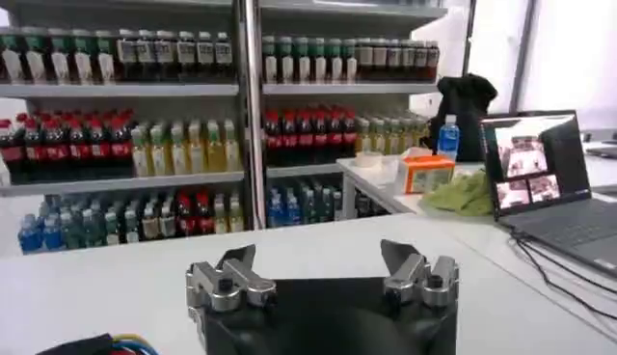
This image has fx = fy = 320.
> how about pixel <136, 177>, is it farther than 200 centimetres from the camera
no
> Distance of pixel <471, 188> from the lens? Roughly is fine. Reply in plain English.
Maybe 78 centimetres.
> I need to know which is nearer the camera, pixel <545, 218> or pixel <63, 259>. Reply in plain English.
Closer: pixel <63, 259>
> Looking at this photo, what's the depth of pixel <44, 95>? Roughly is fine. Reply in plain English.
The depth is 114 centimetres.
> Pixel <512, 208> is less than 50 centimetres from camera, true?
no
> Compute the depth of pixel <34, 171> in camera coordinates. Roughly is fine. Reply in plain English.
That's 121 centimetres.
